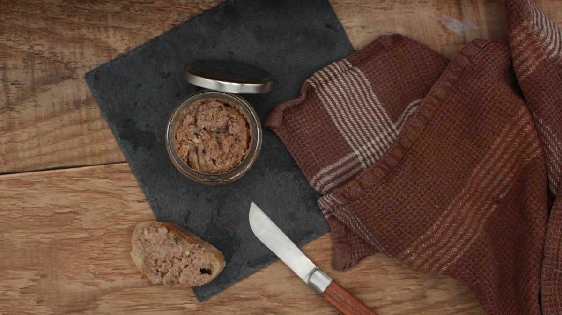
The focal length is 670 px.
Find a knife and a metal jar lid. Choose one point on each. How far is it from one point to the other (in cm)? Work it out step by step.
Knife: pixel (304, 265), depth ~ 55.4 cm
Metal jar lid: pixel (228, 76), depth ~ 53.5 cm
Offset in the image plane ~ 16.6 cm
Depth offset = 55.4 - 53.5 = 1.9 cm
Distance = sqrt(offset in the image plane**2 + depth offset**2) = sqrt(16.6**2 + 1.9**2) = 16.7 cm
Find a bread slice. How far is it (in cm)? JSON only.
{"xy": [173, 255], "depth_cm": 54.2}
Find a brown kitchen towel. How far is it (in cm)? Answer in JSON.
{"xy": [357, 125], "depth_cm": 56.8}
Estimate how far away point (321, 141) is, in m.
0.566
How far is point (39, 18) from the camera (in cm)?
57.0
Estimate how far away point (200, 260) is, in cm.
54.1
